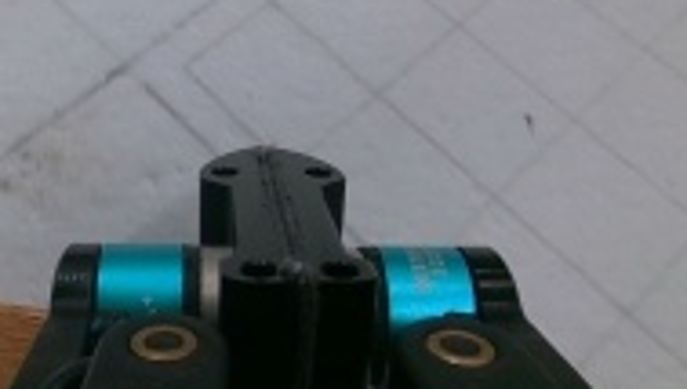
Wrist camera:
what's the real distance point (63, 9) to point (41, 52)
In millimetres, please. 9 millimetres.
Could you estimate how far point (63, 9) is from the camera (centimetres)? 12.5 centimetres.
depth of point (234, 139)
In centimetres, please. 12.1 centimetres.
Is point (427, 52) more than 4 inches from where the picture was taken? Yes.
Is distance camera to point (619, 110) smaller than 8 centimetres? No.
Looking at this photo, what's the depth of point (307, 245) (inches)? 3.1 inches.
